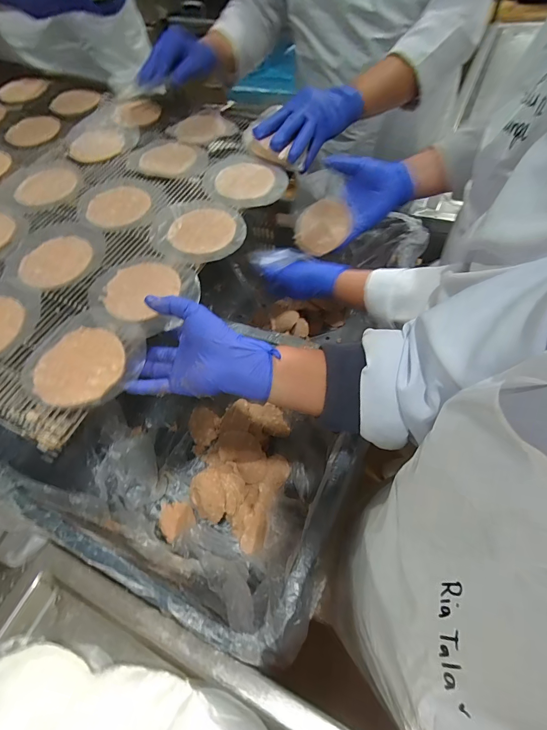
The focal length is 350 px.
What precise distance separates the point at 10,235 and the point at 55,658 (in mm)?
506

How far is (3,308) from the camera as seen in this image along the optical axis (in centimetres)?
40.2

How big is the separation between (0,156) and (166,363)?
0.50 meters

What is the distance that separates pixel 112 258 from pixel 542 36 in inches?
19.46

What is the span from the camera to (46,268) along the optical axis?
43.1 cm

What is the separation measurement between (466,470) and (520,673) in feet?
0.31

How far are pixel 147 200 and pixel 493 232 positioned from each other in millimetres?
435

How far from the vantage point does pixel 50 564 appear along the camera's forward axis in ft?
1.44

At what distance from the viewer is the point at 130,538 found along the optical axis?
54.5cm

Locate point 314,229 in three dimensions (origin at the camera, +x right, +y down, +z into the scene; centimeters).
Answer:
(6.6, -21.6, 56.3)

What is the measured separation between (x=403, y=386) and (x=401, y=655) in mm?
194

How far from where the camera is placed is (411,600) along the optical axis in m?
0.23

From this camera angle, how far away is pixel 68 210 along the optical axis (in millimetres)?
495

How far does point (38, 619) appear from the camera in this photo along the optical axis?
16.83 inches

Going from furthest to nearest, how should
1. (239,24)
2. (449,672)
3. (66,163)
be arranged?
(239,24)
(66,163)
(449,672)

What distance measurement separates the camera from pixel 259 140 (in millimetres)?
542

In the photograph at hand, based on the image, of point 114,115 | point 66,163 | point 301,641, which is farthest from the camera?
point 114,115

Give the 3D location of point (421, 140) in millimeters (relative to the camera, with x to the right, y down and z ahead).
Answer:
(363, -551, 871)

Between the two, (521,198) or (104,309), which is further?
(104,309)

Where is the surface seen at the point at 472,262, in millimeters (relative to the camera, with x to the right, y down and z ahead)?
(199, -102, 354)

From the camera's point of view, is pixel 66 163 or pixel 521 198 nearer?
pixel 521 198

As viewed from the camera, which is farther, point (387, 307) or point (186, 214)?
point (186, 214)

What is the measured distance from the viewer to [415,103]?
67.0cm
